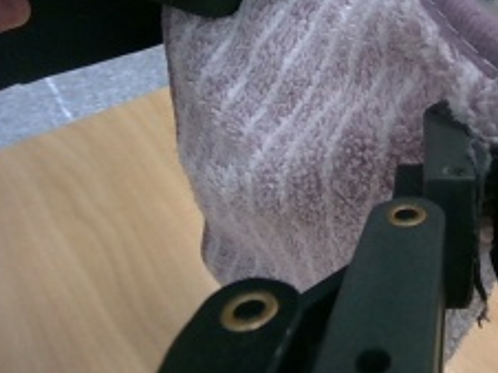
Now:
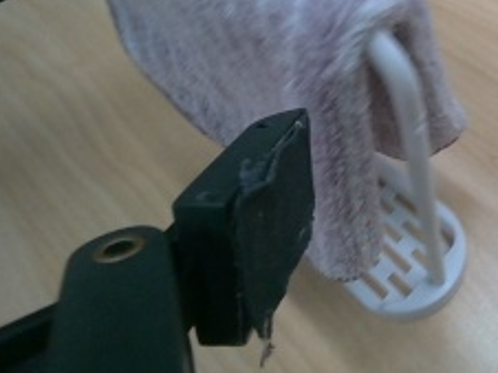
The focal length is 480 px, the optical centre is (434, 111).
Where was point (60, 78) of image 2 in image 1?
[103, 221]
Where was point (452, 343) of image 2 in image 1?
out of view
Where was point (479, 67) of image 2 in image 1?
hidden
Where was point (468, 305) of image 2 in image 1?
out of view
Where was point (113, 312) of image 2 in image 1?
on the gripper
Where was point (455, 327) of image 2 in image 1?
out of view
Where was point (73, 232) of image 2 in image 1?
out of view
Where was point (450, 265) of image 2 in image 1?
out of view
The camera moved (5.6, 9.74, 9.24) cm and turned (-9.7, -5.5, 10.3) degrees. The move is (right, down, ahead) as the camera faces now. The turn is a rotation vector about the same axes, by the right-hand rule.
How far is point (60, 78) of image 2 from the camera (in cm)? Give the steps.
In image 1: (103, 221)
Lens distortion: small
Without the rotation = (103, 221) rotated by (9.7, 5.5, -10.3) degrees = (191, 183)
Disparity in x = 191 − 60 = 131 px
Pixels from centre = 191 − 434 = -243 px
Depth = (focal length × move right − pixels from centre × move ahead) / disparity = (480 × 5.6 − (-243) × 9.24) / 131 = (2688 − (-2245.32)) / 131 = 4933.32 / 131 = 37.7 cm
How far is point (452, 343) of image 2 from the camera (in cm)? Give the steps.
In image 1: out of view, so can't triangulate
Depth by eye ≈ 23.9 cm
